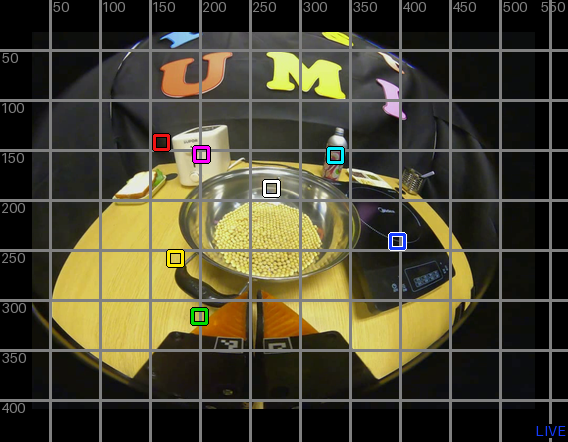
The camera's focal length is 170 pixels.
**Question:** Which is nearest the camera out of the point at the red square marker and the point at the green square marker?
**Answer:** Comparing the point at the red square marker with the point at the green square marker, the nearer to the camera is the point at the green square marker.

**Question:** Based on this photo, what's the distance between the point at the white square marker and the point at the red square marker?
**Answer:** The direct distance between the point at the white square marker and the point at the red square marker works out to 57.3 cm.

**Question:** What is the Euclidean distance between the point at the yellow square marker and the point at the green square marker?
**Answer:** The distance separating the point at the yellow square marker and the point at the green square marker is roughly 11.1 cm.

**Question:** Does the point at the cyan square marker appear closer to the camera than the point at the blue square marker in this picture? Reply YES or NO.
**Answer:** NO

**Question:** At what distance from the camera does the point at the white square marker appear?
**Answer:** From where the picture was taken, the point at the white square marker is about 32.9 cm away.

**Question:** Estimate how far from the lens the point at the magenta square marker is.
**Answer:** The image puts the point at the magenta square marker at a depth of 31.8 cm.

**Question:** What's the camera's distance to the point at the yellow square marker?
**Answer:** Seen from the camera, the point at the yellow square marker lies at a depth of 20.9 cm.

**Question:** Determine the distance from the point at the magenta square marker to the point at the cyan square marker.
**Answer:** A string stretched from the point at the magenta square marker to the point at the cyan square marker would measure 35.2 cm.

